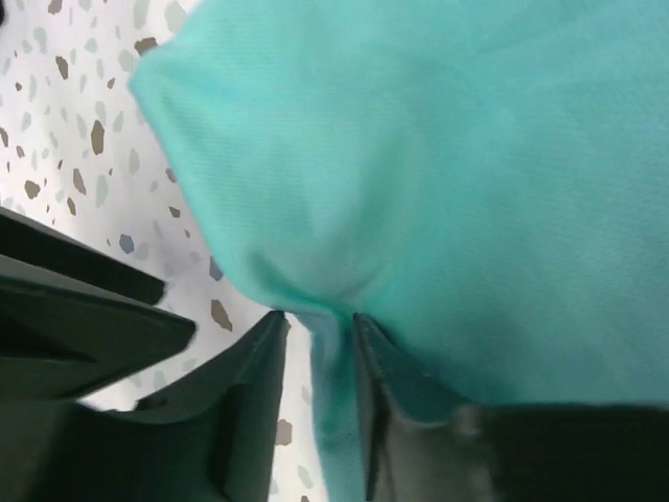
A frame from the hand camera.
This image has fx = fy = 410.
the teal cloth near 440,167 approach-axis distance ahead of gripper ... 1.7 centimetres
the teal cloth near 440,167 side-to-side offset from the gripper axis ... 3.7 centimetres to the right
